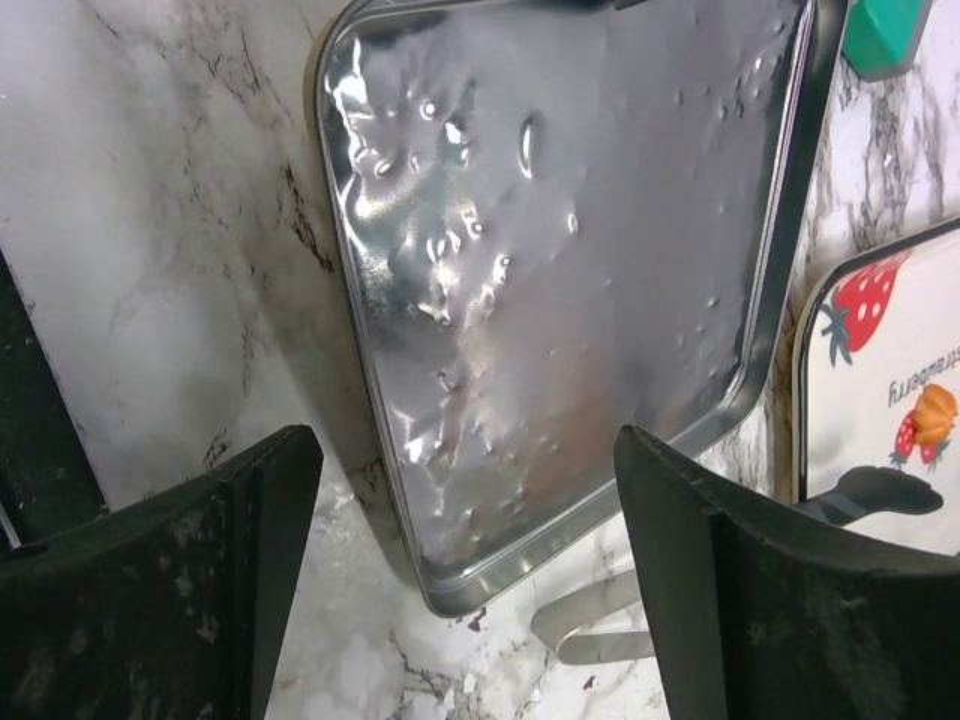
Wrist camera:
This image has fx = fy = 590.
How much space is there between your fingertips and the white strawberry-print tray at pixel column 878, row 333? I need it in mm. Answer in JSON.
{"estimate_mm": 312}
